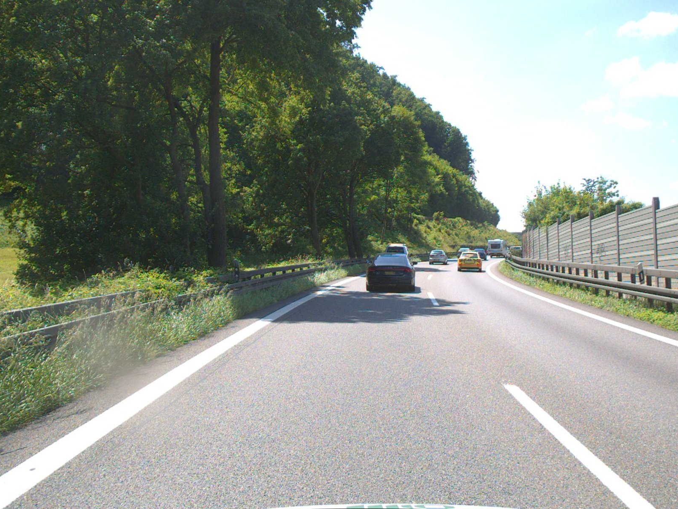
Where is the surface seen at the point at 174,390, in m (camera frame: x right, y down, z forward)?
(-1.79, 1.41, 7.52)

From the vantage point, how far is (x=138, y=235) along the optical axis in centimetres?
2384

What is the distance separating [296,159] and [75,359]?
37.8 metres

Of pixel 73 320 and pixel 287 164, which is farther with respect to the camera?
pixel 287 164

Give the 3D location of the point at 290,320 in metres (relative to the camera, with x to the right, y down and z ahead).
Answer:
(-1.05, 1.36, 15.00)

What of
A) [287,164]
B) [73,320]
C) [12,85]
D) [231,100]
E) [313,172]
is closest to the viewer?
[73,320]

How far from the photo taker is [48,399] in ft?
21.3

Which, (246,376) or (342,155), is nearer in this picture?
(246,376)

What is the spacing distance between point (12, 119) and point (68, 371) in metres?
14.7

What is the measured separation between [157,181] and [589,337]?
53.3ft

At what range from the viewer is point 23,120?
65.1ft

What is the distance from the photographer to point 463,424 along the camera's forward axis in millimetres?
6192

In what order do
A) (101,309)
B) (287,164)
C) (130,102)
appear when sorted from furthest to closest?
(287,164) → (130,102) → (101,309)

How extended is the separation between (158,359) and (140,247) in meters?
12.9

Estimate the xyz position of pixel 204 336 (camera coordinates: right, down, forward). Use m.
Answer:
(-2.34, 1.36, 12.00)

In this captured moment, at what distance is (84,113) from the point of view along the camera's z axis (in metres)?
21.1

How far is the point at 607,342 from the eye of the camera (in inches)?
475

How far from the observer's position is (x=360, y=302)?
2036 cm

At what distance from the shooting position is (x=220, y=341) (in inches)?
452

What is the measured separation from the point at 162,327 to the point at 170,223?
11.7 metres

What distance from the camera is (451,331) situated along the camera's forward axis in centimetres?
1325

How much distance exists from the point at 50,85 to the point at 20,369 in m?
16.7

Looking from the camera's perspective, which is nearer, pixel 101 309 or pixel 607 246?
pixel 101 309
